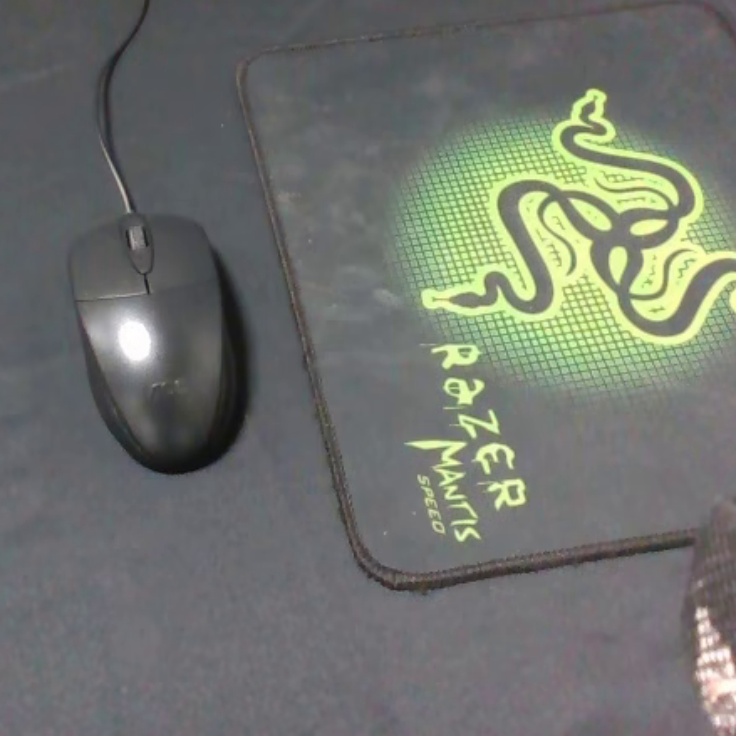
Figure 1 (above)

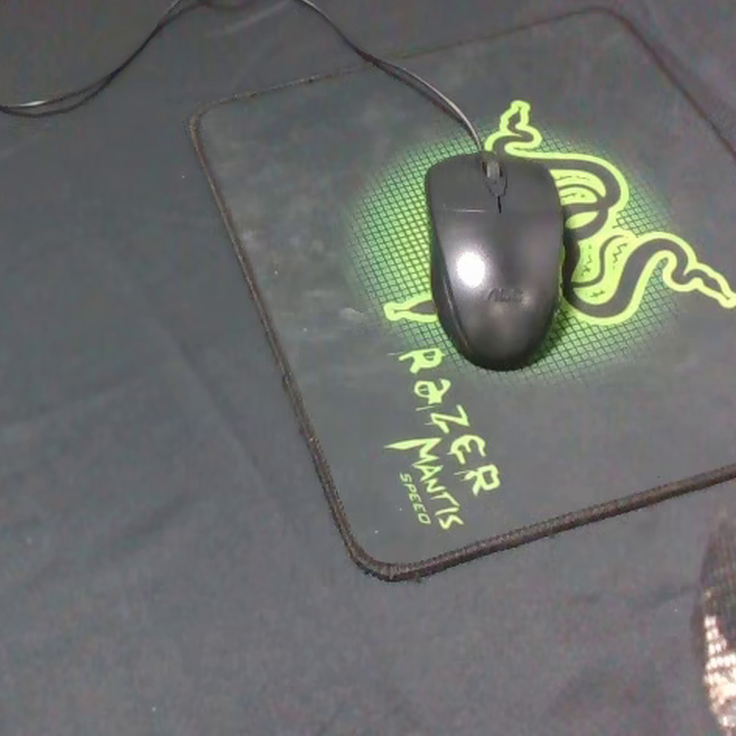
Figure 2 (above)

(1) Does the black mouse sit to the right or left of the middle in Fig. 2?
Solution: right
